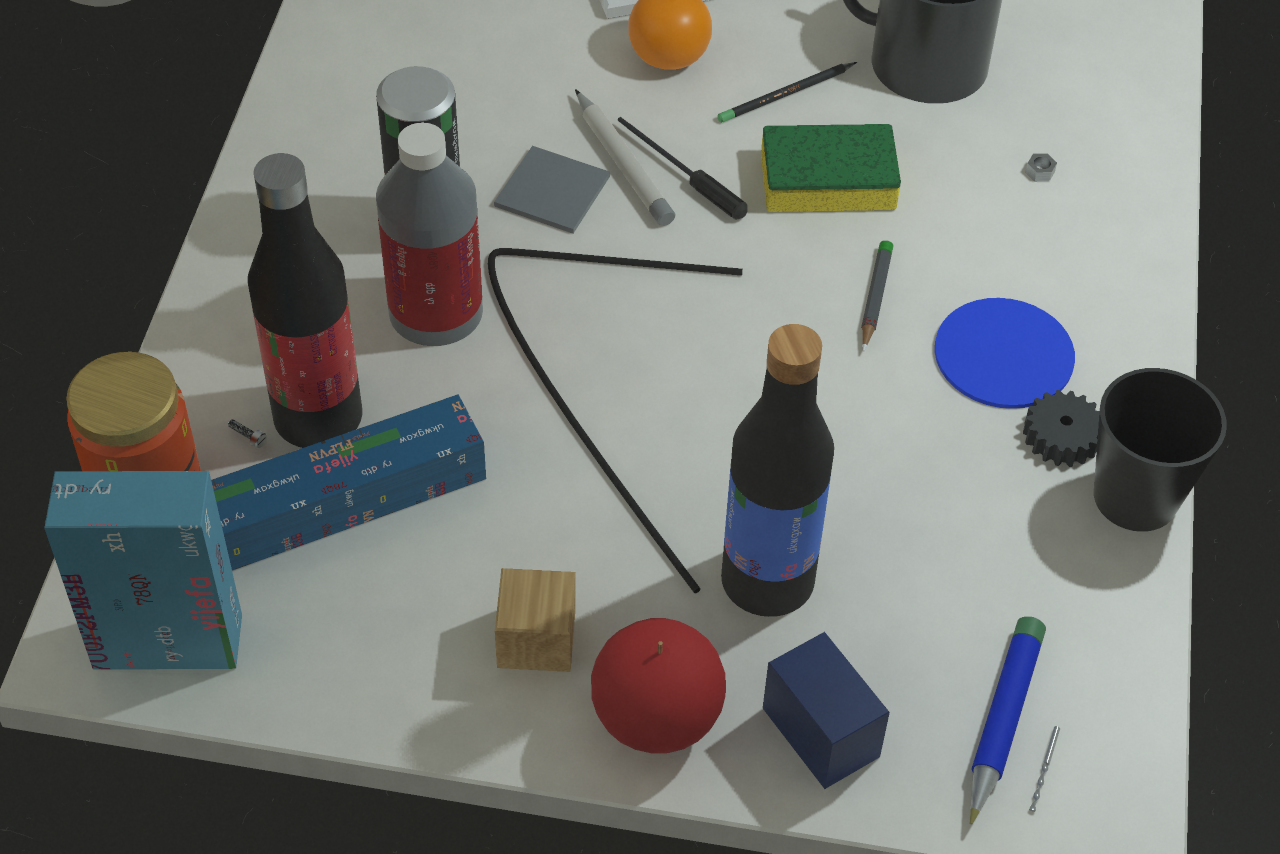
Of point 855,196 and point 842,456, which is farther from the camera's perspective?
point 855,196

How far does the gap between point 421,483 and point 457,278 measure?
147mm

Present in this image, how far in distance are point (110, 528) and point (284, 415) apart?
22.4 cm

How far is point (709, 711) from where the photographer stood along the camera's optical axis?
1.269 m

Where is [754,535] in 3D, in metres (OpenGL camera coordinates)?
(0.069, -0.065, -1.305)

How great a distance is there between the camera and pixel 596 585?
4.530 ft

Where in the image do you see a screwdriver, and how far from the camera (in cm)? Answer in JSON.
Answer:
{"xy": [700, 181], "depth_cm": 158.2}

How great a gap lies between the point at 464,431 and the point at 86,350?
1.158m

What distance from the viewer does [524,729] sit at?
4.317 ft

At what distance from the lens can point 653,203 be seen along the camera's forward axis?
5.146 ft

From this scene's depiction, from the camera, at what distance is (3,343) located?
244.2cm

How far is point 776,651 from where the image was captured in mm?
1353

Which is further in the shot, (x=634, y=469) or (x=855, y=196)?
(x=855, y=196)

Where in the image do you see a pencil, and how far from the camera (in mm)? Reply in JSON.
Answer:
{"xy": [876, 291], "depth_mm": 1525}

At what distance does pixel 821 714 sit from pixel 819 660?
0.037 meters

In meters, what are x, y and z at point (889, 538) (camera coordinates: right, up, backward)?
(0.162, -0.072, -1.407)

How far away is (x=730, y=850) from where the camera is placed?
6.806 ft

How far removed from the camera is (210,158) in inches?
103.39

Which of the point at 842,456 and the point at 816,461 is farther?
the point at 842,456
